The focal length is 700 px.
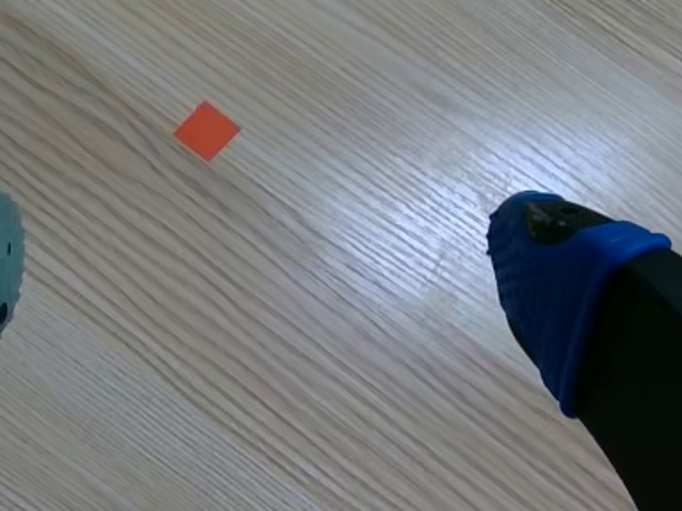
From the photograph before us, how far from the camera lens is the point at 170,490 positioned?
247 mm

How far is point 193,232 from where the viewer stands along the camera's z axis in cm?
27.0

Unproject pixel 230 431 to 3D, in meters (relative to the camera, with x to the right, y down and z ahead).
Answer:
(-0.040, 0.063, 0.256)

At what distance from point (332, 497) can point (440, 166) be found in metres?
0.139

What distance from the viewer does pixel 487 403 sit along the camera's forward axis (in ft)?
0.909

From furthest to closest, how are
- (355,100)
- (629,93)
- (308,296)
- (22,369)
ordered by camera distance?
(629,93) > (355,100) > (308,296) > (22,369)

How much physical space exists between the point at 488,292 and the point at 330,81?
11.1cm

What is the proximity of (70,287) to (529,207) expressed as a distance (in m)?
0.195

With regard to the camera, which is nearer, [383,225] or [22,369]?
[22,369]

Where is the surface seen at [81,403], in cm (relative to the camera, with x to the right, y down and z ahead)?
(-9.2, 5.2, 24.8)

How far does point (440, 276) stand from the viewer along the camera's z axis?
0.286m

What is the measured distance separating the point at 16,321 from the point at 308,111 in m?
0.140

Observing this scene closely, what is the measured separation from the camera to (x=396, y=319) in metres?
0.278

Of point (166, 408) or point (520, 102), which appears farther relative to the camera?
point (520, 102)

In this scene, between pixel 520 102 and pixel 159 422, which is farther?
pixel 520 102

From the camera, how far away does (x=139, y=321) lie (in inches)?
10.17

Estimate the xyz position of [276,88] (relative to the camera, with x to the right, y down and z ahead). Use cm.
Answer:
(-2.7, -7.1, 29.1)

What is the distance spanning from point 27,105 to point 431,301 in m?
0.178

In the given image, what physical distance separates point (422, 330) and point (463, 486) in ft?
0.195

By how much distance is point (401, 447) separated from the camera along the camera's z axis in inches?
10.50

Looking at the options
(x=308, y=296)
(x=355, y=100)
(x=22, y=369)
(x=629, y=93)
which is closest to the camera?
(x=22, y=369)

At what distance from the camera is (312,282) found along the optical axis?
274mm

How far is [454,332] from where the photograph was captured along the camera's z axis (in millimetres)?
282
